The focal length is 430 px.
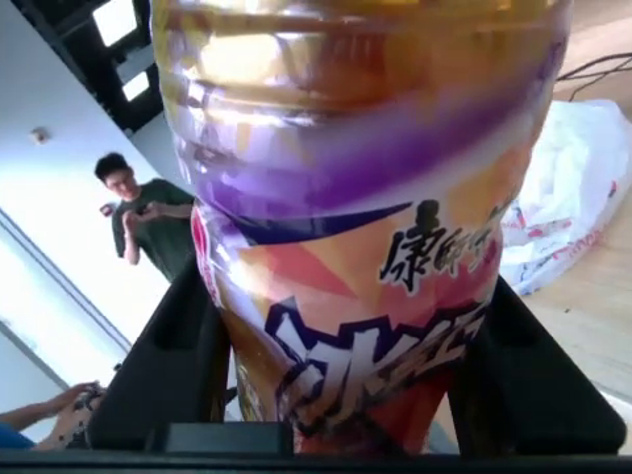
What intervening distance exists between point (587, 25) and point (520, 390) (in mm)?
805

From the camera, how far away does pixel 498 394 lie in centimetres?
7.4

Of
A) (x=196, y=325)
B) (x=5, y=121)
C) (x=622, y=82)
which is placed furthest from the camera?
(x=5, y=121)

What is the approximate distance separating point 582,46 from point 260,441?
853 mm

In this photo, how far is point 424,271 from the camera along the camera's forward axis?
0.071m

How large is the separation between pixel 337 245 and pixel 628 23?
2.589 feet

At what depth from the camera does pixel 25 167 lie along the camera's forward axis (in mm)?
3115

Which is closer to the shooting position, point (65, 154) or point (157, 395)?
point (157, 395)

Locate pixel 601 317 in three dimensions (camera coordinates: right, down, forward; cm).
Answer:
(23.1, 6.6, 35.7)

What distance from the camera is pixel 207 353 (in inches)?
3.14

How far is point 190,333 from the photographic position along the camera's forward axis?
0.282 ft

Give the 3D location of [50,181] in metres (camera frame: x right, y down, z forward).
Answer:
(-1.999, -0.421, 3.154)

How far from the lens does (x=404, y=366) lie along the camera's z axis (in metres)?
0.081

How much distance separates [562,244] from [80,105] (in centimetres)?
358.2

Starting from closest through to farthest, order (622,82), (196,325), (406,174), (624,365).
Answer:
(406,174), (196,325), (624,365), (622,82)

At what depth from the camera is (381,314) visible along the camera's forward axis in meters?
0.073

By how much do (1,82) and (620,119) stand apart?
3.799m

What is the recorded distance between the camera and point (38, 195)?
314.5 centimetres

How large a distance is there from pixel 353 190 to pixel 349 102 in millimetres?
12

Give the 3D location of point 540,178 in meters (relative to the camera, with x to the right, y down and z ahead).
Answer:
(0.259, -0.068, 0.508)

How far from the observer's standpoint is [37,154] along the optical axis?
312.8 centimetres

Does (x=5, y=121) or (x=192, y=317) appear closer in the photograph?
(x=192, y=317)

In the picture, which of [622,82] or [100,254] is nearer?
[622,82]
